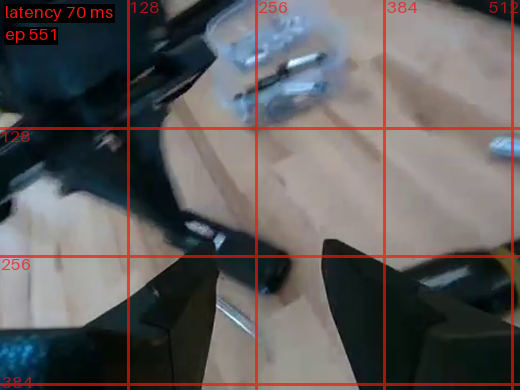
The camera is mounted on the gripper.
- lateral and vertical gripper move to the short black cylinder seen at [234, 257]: 15 millimetres to the left, 100 millimetres down
